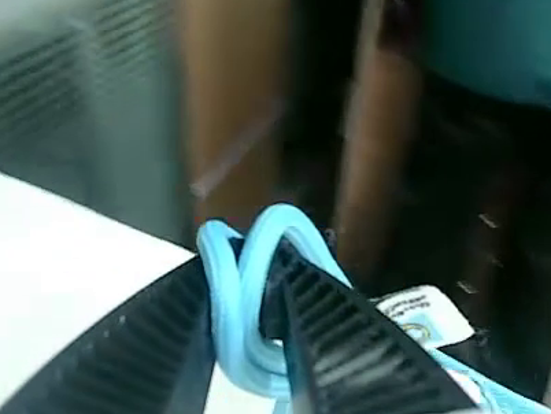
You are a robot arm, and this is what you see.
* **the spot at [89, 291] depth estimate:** 51.7 centimeters
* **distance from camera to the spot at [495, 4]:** 85.7 centimeters
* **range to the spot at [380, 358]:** 9.9 centimeters
